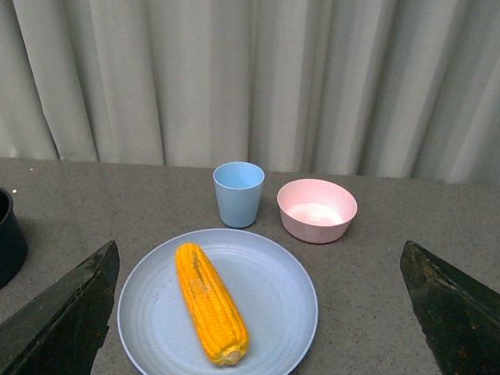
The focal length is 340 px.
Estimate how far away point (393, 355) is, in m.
0.359
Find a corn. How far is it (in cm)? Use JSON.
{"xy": [219, 325], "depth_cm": 33.5}
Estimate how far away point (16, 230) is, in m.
0.466
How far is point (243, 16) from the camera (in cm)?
55.1
